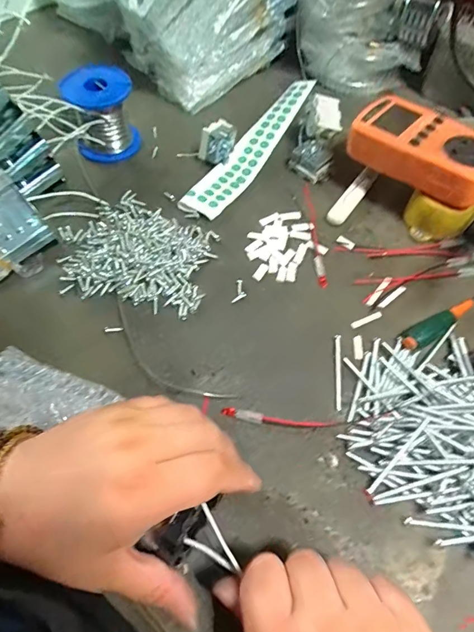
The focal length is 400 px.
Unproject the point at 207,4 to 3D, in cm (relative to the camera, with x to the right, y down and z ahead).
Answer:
(-3.0, -31.7, 41.1)

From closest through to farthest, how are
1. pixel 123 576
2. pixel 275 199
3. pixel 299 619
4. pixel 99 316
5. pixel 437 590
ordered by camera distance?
pixel 299 619, pixel 123 576, pixel 437 590, pixel 99 316, pixel 275 199

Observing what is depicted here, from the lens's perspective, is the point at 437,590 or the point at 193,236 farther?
the point at 193,236

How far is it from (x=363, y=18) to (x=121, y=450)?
0.528m

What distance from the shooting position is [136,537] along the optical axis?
0.196 m

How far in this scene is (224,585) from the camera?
206 millimetres

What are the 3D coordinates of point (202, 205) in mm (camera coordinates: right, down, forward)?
(-33, -105, 383)

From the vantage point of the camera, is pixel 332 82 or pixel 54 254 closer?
pixel 54 254

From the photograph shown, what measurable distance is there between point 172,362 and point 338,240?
0.191m

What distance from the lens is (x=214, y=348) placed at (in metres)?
0.315

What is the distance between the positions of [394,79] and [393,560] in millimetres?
537

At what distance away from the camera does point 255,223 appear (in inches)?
14.96

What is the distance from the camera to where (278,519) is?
253 millimetres

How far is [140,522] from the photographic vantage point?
0.635 feet

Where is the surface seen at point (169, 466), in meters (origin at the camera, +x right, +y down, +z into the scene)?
(-0.034, 0.074, 0.200)

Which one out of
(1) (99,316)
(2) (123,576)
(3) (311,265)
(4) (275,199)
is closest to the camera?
(2) (123,576)

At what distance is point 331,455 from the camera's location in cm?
27.3

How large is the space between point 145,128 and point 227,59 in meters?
0.131

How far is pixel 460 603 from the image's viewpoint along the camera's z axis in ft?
0.783

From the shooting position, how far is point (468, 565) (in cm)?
24.9

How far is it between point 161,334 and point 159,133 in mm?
248

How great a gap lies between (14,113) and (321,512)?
374 millimetres

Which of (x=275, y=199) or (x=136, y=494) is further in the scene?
(x=275, y=199)
